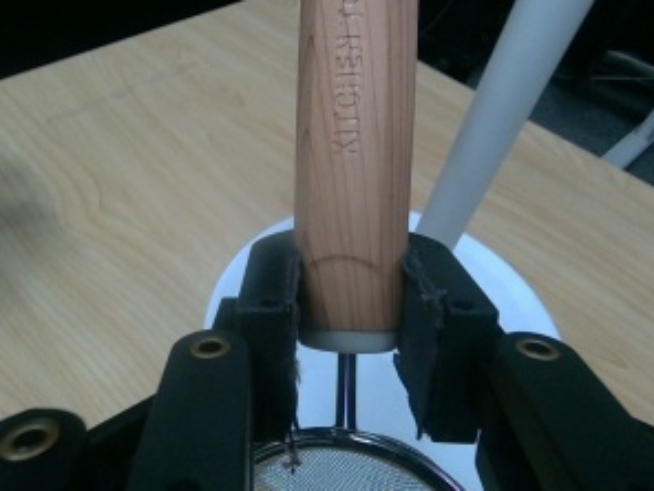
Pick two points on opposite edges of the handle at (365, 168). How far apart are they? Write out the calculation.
True size ≈ 2.3 cm
Endpoints: (298, 166), (410, 170)
Size in the image = √((410 − 298)² + (170 − 166)²) = 112 px
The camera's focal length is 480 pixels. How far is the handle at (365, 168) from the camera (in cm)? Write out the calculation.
Depth = focal length × true size / size in the image = 480 × 2.3 / 112 = 9.9 cm
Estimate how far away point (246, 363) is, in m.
0.068
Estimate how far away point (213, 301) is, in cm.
29.1
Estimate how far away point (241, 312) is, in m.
0.076
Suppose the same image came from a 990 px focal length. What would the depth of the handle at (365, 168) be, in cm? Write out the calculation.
Depth = focal length × true size / size in the image = 990 × 2.3 / 112 = 20.3 cm
